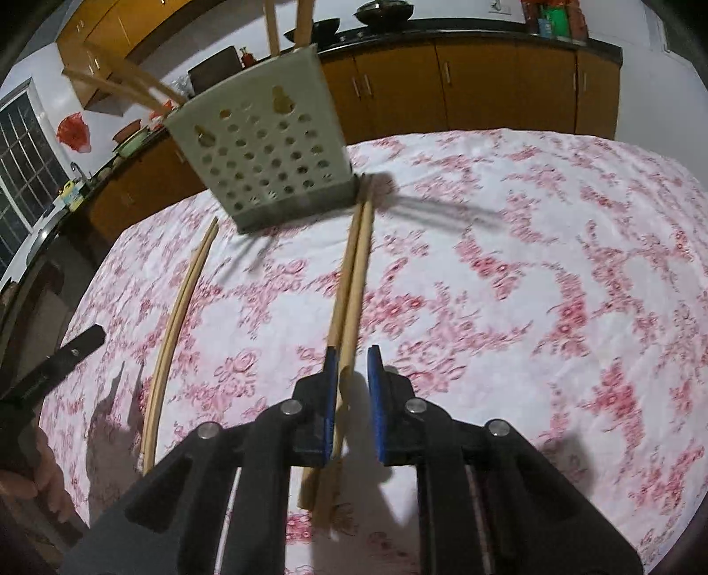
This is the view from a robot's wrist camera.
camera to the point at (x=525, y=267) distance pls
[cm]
15.1 centimeters
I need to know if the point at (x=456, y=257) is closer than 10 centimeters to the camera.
no
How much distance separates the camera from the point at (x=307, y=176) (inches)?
8.4 inches
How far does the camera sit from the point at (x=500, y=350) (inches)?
5.0 inches
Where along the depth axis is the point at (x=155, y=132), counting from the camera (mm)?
1328 millimeters
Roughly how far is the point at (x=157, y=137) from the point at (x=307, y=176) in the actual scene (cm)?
174.4 centimeters
